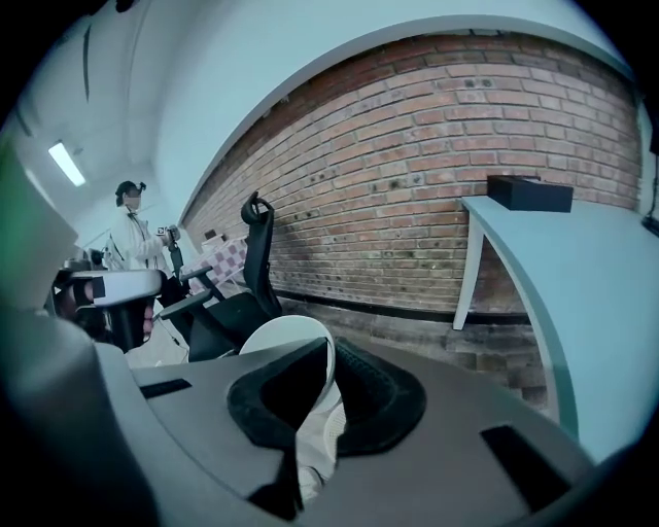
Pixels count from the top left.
In this picture, how far from the camera is the surface at (290, 198) in centimeters?
90.8
Give the depth of the surface at (304, 265) relative to the camera. (Unit: centimeters)
119.1
How far is the surface at (431, 265) from where the picture was taken in centimeters?
70.5
depth of the surface at (432, 229)
(Unit: centimeters)
61.9
Is the surface at (216, 144) set back farther from the camera than the surface at (393, 192)?
Yes.
